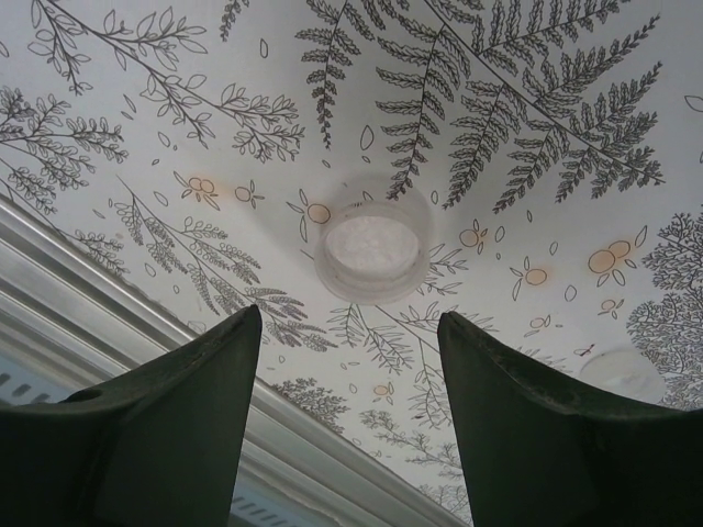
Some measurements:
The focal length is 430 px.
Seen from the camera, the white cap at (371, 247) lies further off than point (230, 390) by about 2.1 inches.
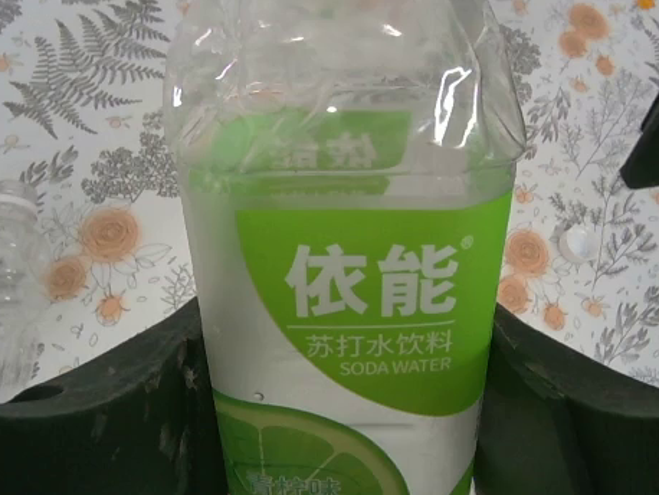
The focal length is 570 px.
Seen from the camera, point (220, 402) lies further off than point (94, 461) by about 1.4 inches.
